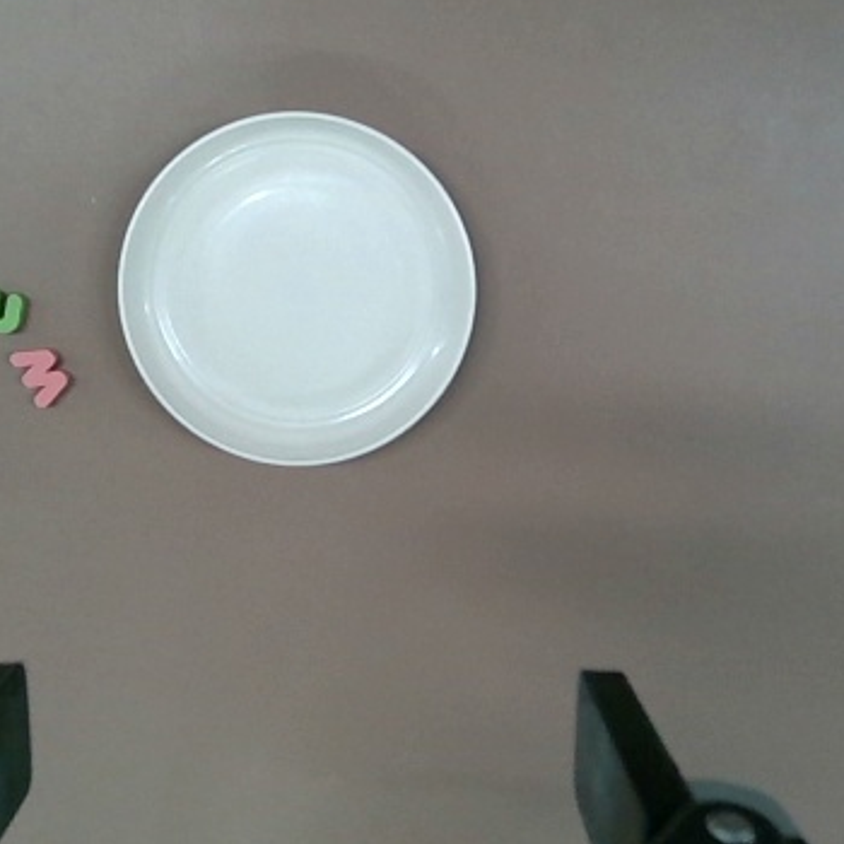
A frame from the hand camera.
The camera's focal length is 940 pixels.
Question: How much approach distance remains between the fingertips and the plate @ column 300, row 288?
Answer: roughly 382 millimetres

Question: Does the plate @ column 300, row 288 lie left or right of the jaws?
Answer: left

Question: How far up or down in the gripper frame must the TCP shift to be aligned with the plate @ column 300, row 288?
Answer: up by 52 millimetres

